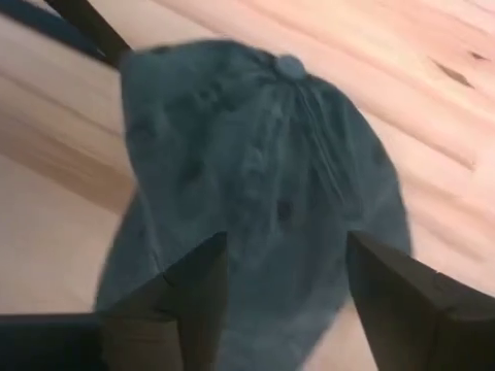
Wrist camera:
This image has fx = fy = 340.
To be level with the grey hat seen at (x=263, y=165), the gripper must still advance 5.6 cm.
